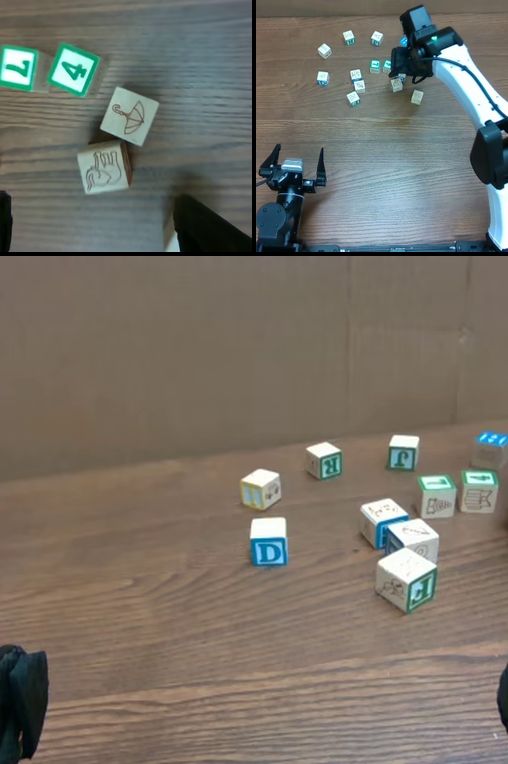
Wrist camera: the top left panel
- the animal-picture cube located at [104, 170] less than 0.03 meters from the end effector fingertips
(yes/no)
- no
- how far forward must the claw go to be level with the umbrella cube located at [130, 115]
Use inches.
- Roughly 2.7 inches.
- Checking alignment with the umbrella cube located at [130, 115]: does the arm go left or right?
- Right, no doubt.
